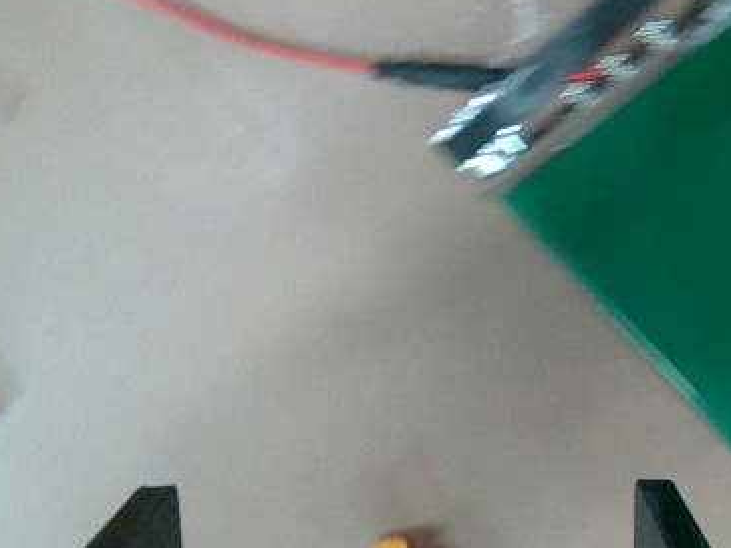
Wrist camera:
When the spot at pixel x=708, y=207 and the spot at pixel x=294, y=274 are compared by camera distance, the farther is the spot at pixel x=294, y=274.
Going straight from the spot at pixel x=267, y=398 to the spot at pixel x=708, y=207 covers 27.5 cm.
The camera is separated from the spot at pixel x=354, y=215 by 34.7 cm.
